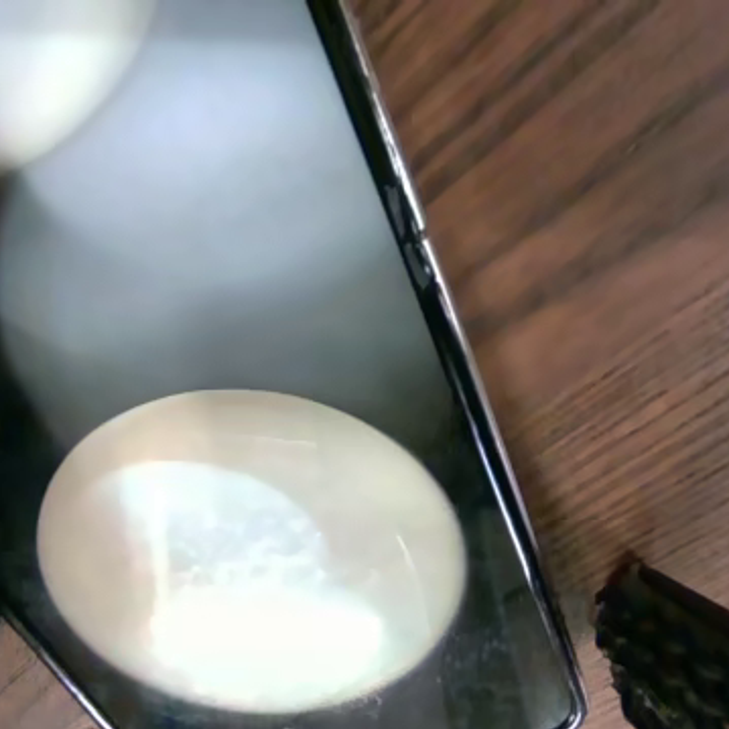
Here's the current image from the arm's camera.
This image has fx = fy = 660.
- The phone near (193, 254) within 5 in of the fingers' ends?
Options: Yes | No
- Yes
